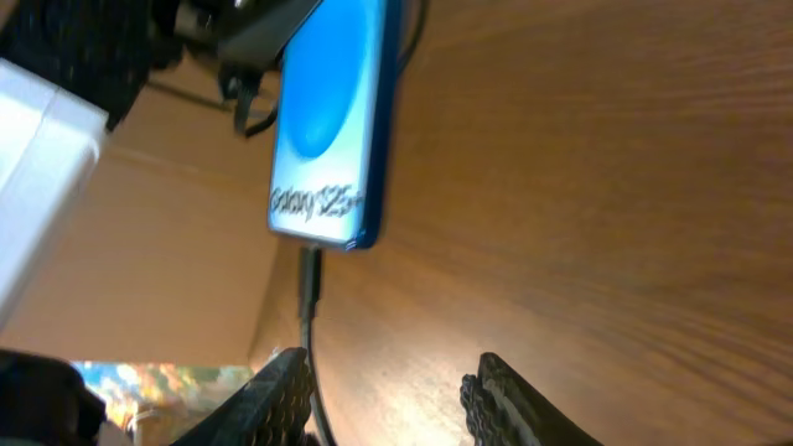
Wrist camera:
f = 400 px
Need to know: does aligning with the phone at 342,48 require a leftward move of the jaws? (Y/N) Y.
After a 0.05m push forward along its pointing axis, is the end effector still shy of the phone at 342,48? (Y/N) Y.
